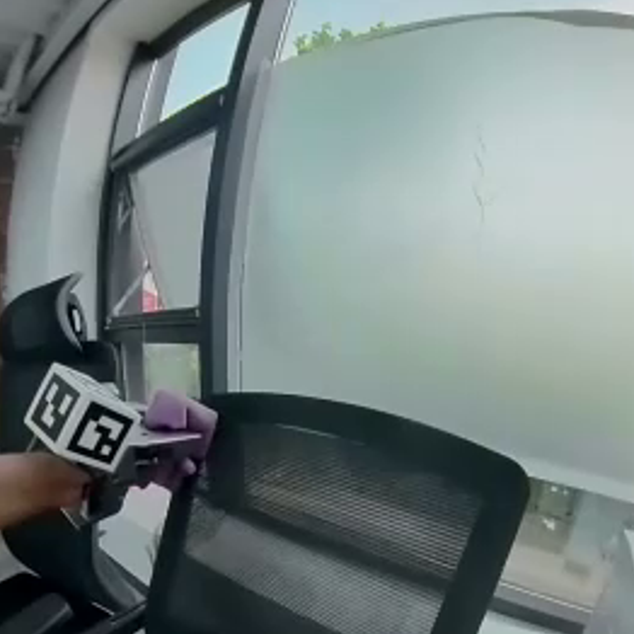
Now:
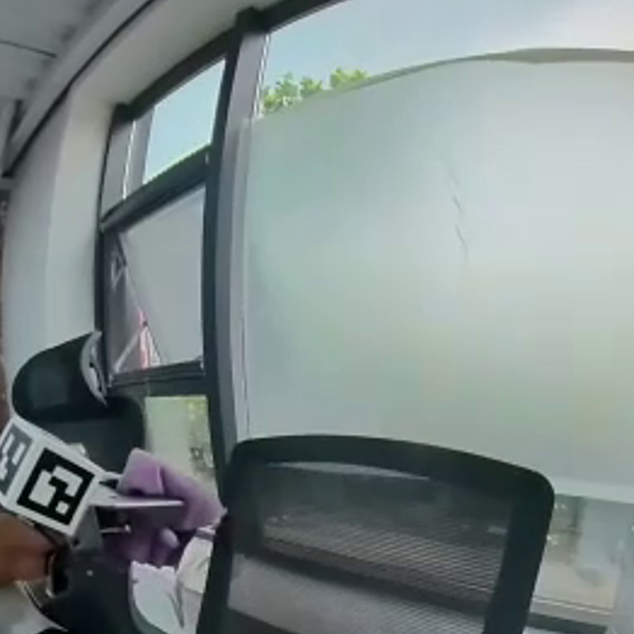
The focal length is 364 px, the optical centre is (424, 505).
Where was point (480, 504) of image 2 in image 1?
[451, 480]
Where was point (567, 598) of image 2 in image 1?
[546, 590]
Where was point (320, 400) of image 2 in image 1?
[315, 359]
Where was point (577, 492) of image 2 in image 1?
[567, 481]
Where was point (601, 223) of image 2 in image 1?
[631, 200]
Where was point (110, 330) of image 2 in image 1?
[111, 271]
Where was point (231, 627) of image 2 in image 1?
[185, 587]
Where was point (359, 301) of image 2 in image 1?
[364, 257]
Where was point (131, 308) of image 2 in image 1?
[136, 250]
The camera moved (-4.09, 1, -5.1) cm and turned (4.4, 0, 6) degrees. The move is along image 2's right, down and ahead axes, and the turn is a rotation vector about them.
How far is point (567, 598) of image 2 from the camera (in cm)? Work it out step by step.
Same point in image 1: (546, 590)
Lens distortion: too large to triangulate
Depth by eye ~ 112.9 cm
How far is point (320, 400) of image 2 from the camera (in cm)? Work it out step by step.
Same point in image 1: (315, 359)
Lens distortion: too large to triangulate
Depth by eye ~ 115.3 cm
